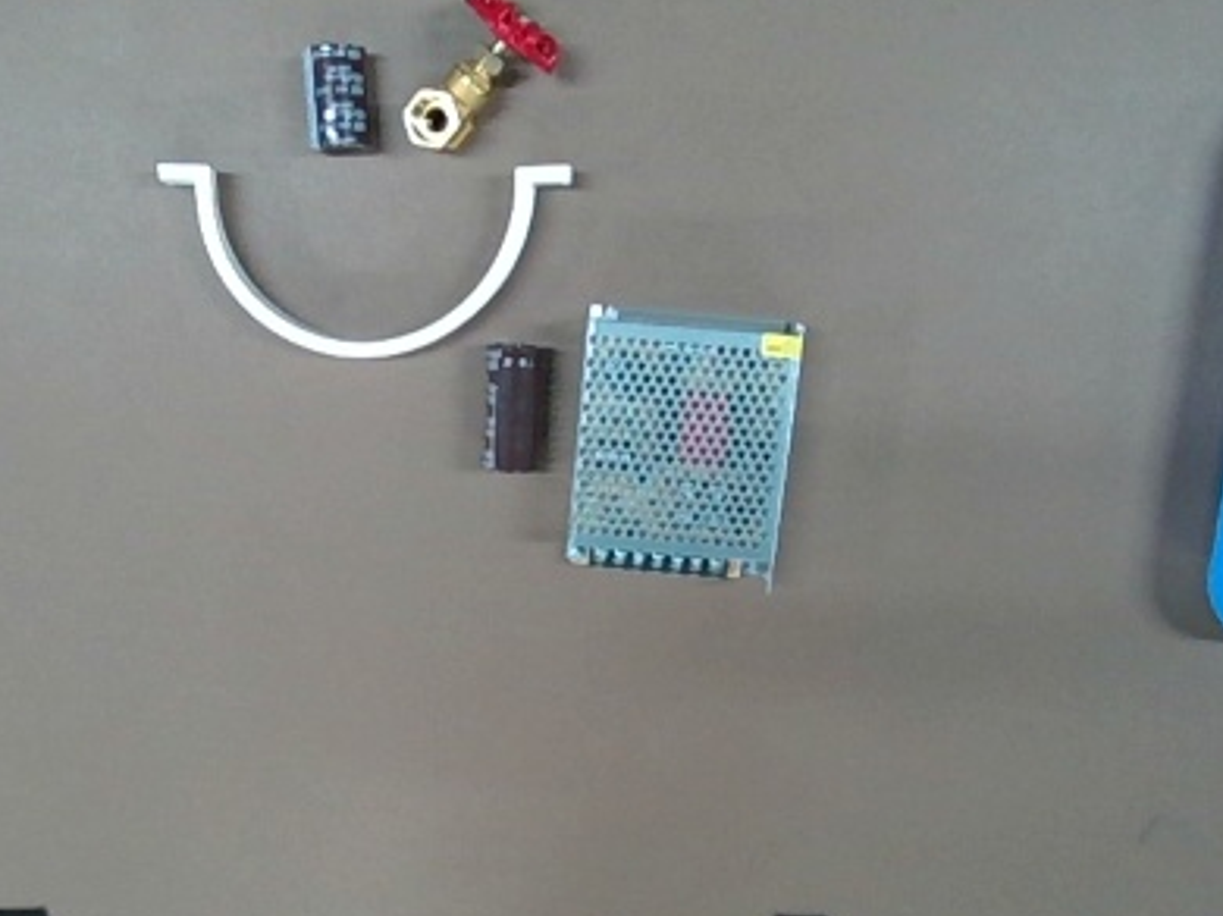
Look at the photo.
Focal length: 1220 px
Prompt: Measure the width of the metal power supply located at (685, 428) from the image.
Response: 100 millimeters

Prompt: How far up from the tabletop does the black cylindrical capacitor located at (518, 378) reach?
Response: 25 millimeters

